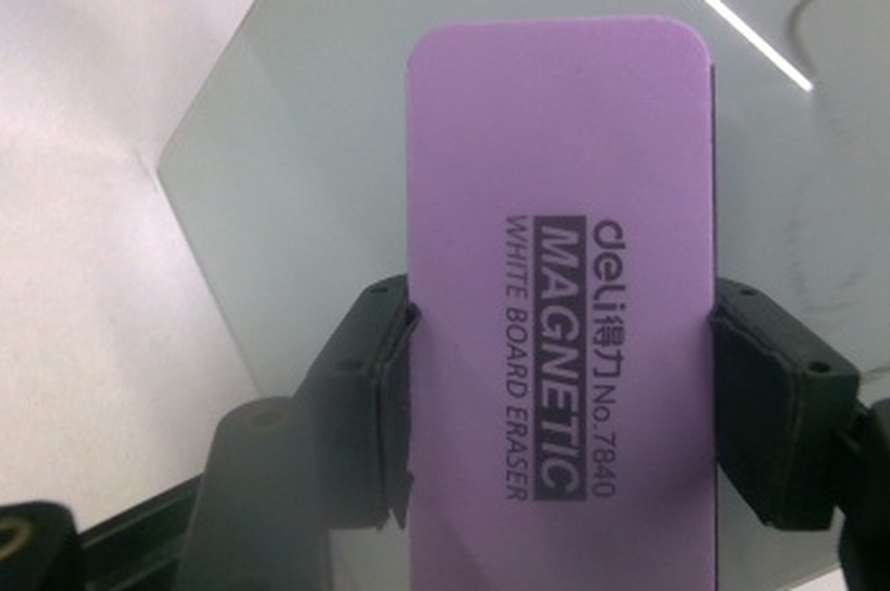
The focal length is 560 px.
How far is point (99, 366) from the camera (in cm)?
16.6
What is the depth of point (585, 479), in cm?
8.5
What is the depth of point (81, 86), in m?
0.219
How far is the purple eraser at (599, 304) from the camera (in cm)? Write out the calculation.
Real size: about 4.5 cm
Endpoints: (417, 304), (711, 304)
Size in pixels = 711 - 417 = 294 px
Distance from the camera = focal length * real size / size in pixels = 560 * 4.5 / 294 = 8.6 cm
